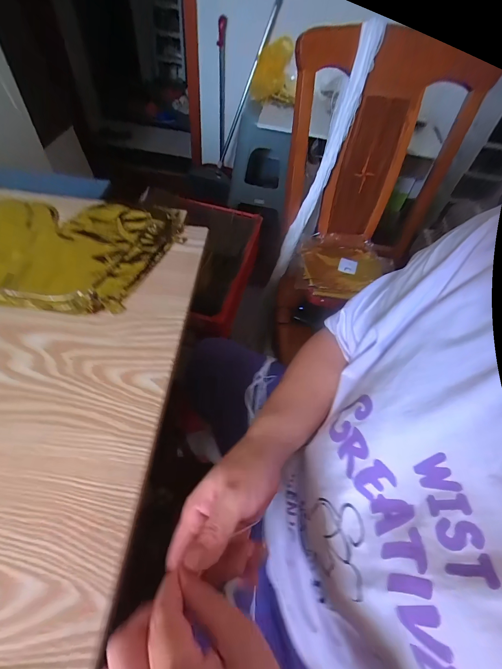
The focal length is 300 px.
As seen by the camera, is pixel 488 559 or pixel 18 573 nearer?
pixel 488 559

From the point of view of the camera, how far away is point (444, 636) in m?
0.167

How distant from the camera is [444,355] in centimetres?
22.3

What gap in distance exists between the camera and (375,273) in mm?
915

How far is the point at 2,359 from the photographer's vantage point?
0.327m

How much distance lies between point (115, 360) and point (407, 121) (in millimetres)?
939

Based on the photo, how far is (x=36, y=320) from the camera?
1.182 feet

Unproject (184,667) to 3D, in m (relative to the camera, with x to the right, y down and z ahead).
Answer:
(-0.034, 0.167, 0.153)

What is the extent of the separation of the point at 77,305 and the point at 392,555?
1.308ft

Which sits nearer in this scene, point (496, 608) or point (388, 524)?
point (496, 608)

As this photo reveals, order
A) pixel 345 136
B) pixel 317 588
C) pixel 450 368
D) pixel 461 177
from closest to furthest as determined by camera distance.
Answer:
1. pixel 450 368
2. pixel 317 588
3. pixel 345 136
4. pixel 461 177

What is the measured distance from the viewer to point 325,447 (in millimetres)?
291

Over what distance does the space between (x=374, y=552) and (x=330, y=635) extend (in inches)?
5.25

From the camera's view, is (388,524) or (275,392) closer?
(388,524)

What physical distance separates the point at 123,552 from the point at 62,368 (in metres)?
0.190

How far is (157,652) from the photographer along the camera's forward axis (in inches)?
6.25

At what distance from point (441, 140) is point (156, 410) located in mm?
2605

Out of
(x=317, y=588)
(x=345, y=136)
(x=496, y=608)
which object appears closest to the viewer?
(x=496, y=608)

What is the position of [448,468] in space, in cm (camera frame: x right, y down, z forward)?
(13.4, 9.0, 20.6)

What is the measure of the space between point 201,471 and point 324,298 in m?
0.696

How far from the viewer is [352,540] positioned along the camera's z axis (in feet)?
0.770

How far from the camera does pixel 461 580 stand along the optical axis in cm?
17.0

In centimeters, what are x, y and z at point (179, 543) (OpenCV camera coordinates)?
(-5.5, 16.0, 23.3)
